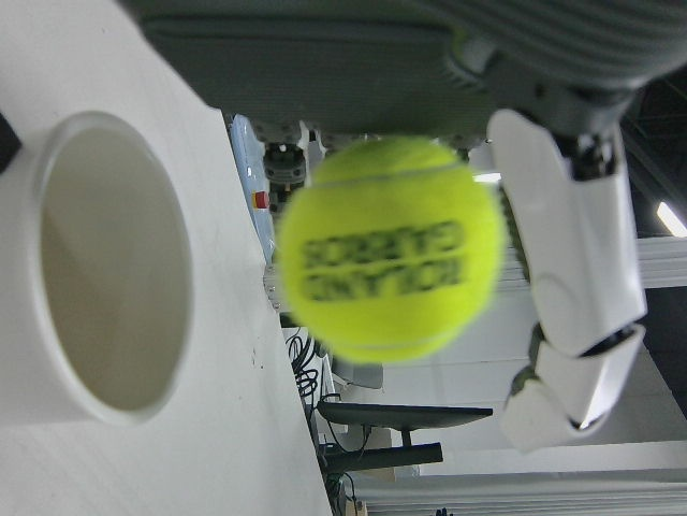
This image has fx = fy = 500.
**Question:** Depth estimate for the ball at (391, 247), please. I need it in cm.
**Answer:** About 10.0 cm from the camera.

**Question:** Depth estimate for the spot at pixel (247, 405), please. I need it in cm.
**Answer:** About 55.7 cm from the camera.

**Question:** Depth estimate for the spot at pixel (128, 76), please. I need it in cm.
**Answer:** About 34.4 cm from the camera.

**Question:** Depth estimate for the spot at pixel (25, 103), please. I need it in cm.
**Answer:** About 24.0 cm from the camera.

**Question:** Depth estimate for the spot at pixel (373, 73), please. I need it in cm.
**Answer:** About 8.4 cm from the camera.

**Question:** Depth estimate for the spot at pixel (660, 248), please. I need it in cm.
**Answer:** About 61.9 cm from the camera.

**Question:** Estimate how far the ball at (391, 247) lies from the spot at pixel (373, 73) in the physical scene. I need it in cm.
**Answer:** Estimated: 3.4 cm.

**Question:** From the spot at pixel (247, 405), how far is the spot at pixel (25, 103) (cm)?
**Answer:** I get 40.1 cm.

